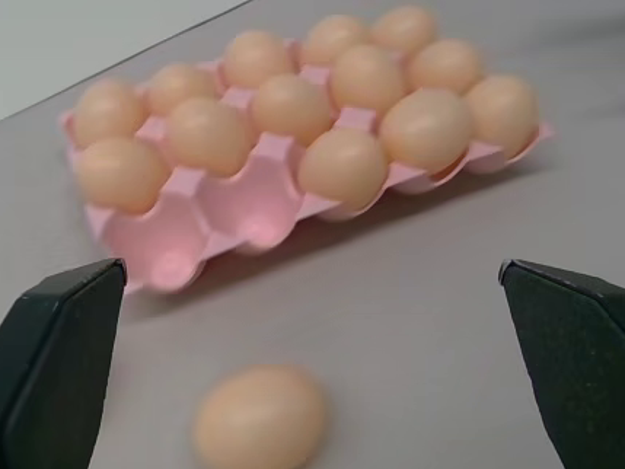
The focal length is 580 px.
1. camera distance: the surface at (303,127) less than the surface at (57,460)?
No
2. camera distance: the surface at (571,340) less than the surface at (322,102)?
Yes
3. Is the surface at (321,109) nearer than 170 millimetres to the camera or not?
No
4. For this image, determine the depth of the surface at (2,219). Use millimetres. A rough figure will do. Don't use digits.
Two hundred eighty-four millimetres
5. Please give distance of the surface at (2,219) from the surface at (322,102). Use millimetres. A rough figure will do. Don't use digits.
One hundred seventy-five millimetres
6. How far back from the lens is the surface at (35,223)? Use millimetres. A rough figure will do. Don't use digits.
Two hundred eighty-two millimetres
